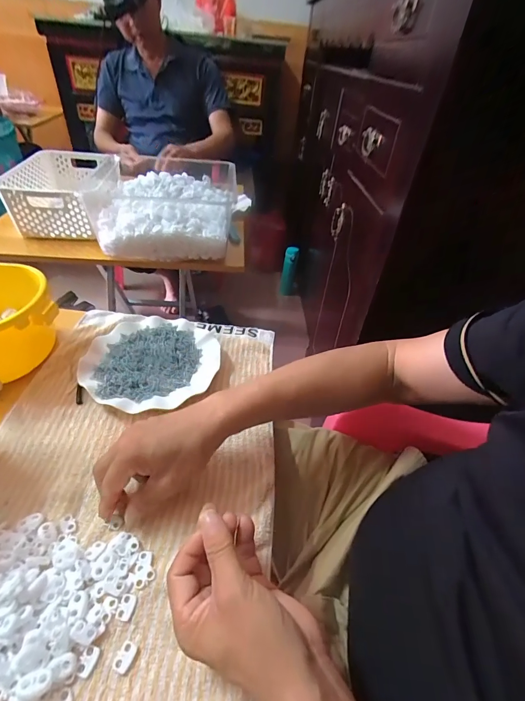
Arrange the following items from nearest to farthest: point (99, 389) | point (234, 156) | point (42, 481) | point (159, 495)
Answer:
point (159, 495), point (42, 481), point (99, 389), point (234, 156)

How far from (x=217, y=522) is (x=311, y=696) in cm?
11.7

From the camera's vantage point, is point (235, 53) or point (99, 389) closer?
point (99, 389)

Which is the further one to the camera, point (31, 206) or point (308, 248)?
point (308, 248)

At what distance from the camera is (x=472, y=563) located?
0.860ft

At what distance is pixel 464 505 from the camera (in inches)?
11.55

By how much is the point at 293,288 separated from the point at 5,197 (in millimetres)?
1107

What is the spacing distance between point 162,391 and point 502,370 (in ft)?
1.26

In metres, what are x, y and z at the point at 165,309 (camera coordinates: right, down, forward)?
(-0.413, -0.176, 1.450)

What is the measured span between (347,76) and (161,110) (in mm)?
863

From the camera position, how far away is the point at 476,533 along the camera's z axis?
0.27 meters

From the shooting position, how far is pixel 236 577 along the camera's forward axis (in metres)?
0.24

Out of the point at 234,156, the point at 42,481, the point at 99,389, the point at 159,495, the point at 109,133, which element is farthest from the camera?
the point at 234,156

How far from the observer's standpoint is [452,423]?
0.50 m

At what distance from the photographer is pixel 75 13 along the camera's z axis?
5.598 ft

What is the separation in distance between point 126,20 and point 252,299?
3.301ft

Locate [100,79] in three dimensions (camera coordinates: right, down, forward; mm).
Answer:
(-600, -1006, 1264)

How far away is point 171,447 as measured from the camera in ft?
1.04

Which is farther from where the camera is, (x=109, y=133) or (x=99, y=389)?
(x=109, y=133)

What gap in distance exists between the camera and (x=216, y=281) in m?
1.43

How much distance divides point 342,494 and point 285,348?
0.96 m

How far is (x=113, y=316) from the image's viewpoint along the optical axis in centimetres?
58.0

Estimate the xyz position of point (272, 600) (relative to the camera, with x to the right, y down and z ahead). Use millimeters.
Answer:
(7, 174, 238)
